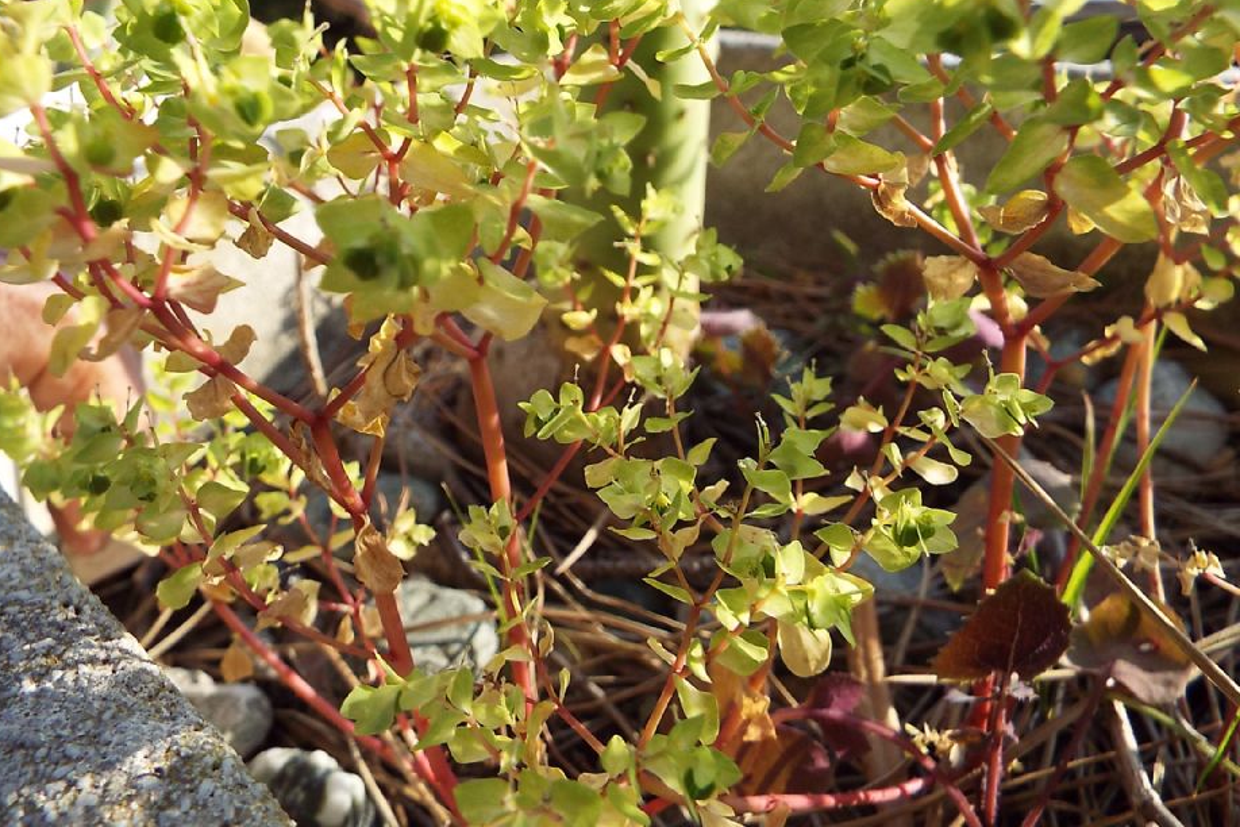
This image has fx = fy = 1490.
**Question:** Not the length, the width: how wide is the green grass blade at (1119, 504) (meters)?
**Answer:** 0.003

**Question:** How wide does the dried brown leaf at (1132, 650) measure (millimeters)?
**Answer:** 15

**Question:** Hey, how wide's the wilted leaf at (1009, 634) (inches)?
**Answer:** 0.6

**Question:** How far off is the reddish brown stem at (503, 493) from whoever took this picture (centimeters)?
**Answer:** 24.6

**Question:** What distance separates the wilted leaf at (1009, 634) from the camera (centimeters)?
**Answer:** 24.3

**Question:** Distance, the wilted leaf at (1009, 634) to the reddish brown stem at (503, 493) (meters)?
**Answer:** 0.085

